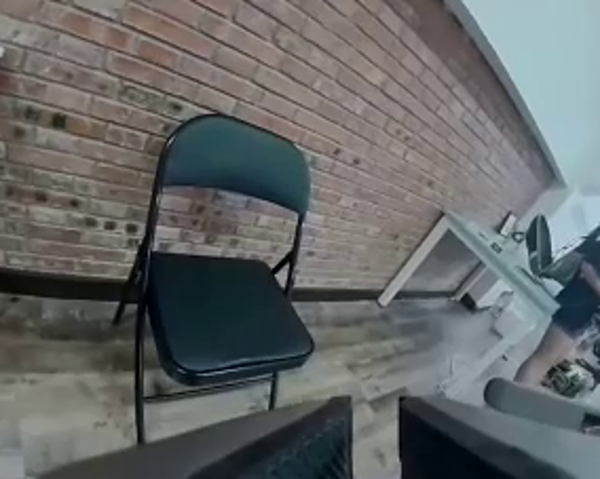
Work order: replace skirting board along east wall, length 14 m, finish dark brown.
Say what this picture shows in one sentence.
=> A black folding chair stands on a wood-look floor in front of a brick wall, with a white desk further back on the right.
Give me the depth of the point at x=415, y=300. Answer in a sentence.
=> Measured from the camera, the point at x=415, y=300 is 2.25 metres away.
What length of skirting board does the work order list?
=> 14 m
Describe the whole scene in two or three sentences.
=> The view is tilted and looks across a room with a brick wall and a floor of greyish wood-look planks. A black padded folding chair is close by, and a white desk stands along the wall towards the right. Part of a person in dark clothing can be seen at the right edge, and the dark jaws of a gripper reach in from the bottom.
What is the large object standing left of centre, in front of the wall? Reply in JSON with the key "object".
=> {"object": "folding chair"}
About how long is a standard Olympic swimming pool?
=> 50 metres
